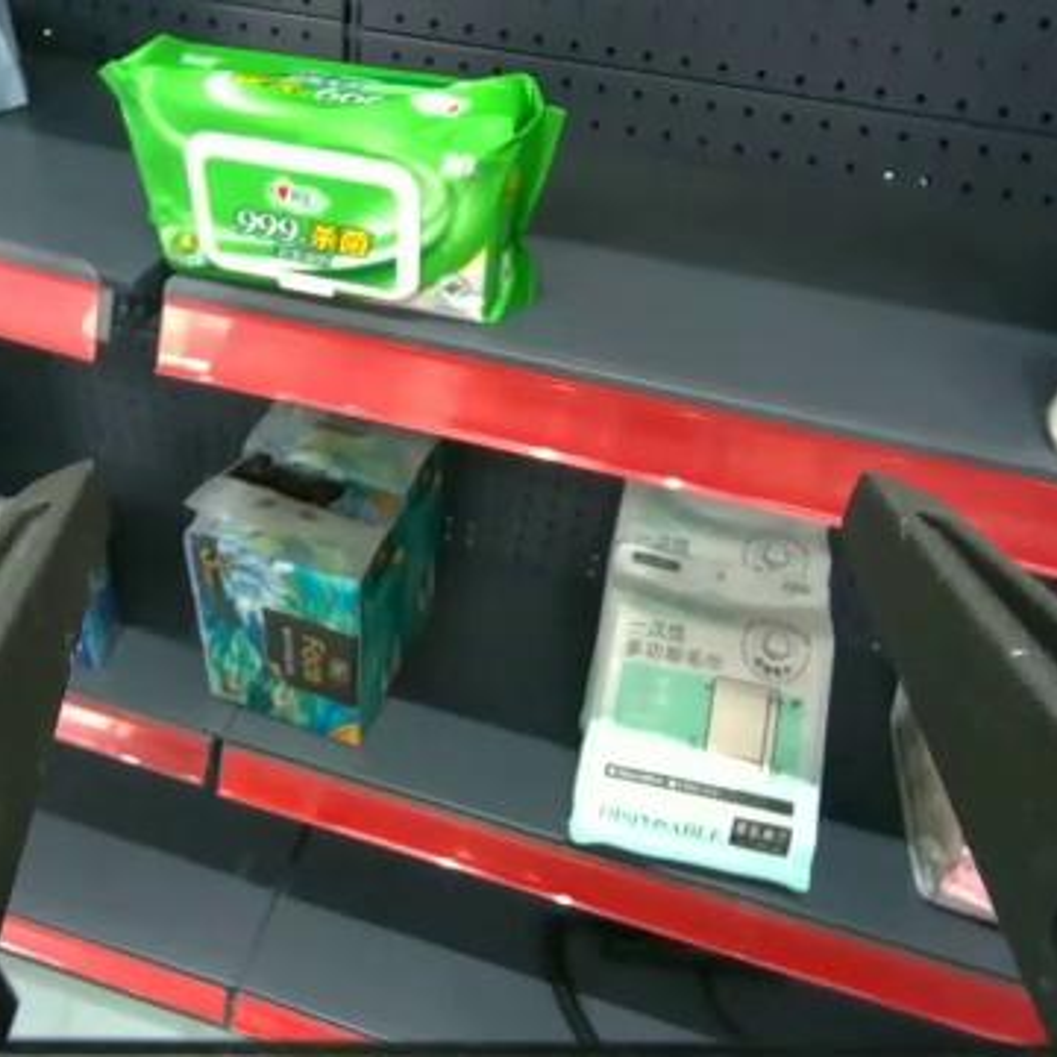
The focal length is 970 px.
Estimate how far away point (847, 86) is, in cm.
59.5
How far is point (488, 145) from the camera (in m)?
0.411
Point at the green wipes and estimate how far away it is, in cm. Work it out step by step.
Position in the image: (333, 171)
Endpoints: (136, 159), (539, 202)
Size in the image = √((539 − 136)² + (202 − 159)²) = 405 px
True size ≈ 18.9 cm
Distance from the camera = focal length × true size ÷ size in the image = 970 × 18.9 ÷ 405 = 45.3 cm
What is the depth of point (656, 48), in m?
0.610
